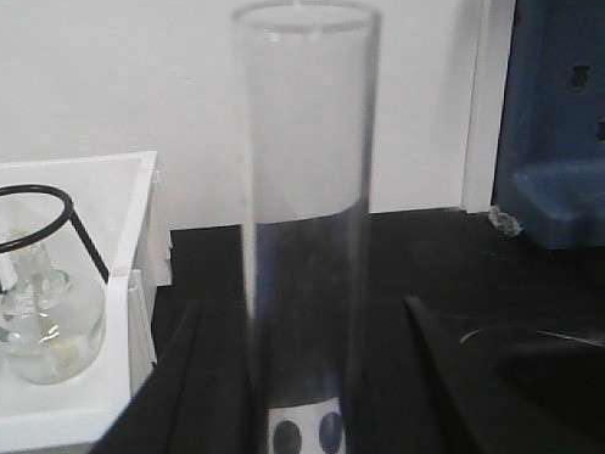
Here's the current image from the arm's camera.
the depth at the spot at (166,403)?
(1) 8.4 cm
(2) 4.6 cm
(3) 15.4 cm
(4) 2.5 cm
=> (1) 8.4 cm
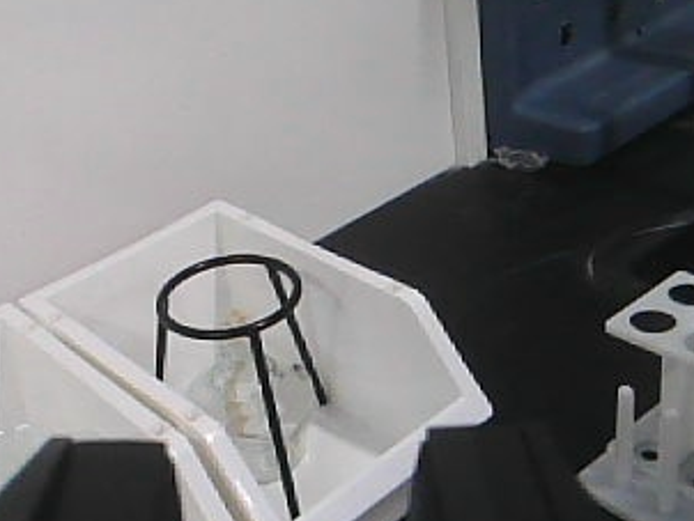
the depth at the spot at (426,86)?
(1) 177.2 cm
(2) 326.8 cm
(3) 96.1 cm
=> (3) 96.1 cm
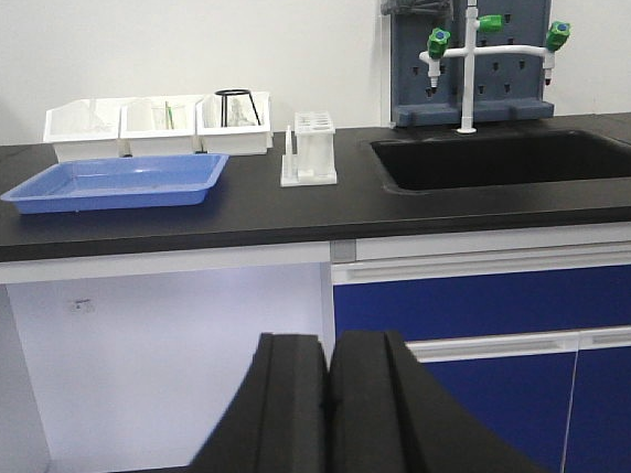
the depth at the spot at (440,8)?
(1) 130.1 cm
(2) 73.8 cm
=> (1) 130.1 cm
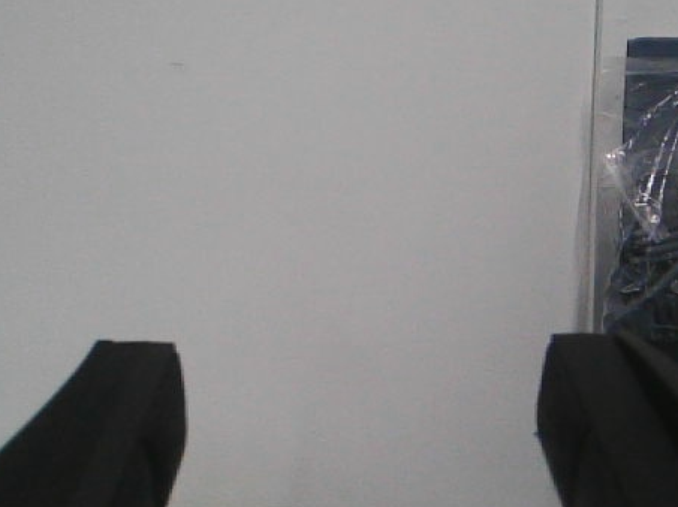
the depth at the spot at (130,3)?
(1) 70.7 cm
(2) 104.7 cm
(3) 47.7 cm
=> (1) 70.7 cm
